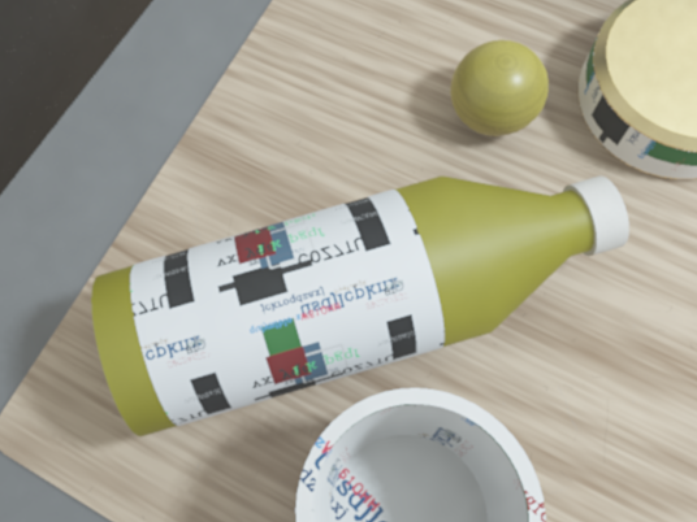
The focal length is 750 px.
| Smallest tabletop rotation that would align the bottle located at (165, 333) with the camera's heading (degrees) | 76 degrees |
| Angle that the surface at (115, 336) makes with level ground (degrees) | 5 degrees |
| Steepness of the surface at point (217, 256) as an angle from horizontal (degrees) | 34 degrees |
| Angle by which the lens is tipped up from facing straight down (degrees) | 19 degrees |
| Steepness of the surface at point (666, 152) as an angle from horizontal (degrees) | 90 degrees |
